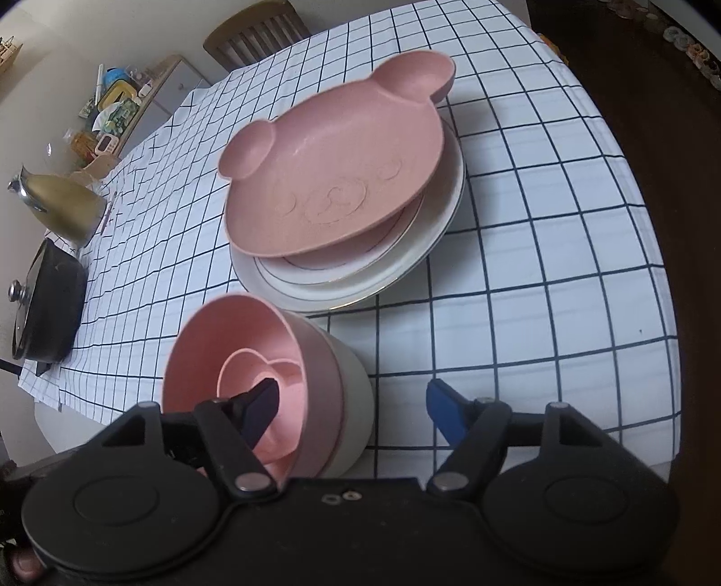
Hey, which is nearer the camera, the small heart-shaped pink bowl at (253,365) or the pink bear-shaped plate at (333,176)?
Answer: small heart-shaped pink bowl
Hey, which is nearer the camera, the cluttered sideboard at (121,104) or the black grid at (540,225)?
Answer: black grid
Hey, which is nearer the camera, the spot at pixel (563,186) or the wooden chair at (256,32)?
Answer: spot at pixel (563,186)
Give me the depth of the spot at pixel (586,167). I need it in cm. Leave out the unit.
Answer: 19
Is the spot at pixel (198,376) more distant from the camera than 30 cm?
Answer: No.
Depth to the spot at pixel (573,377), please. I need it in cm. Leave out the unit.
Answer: 16
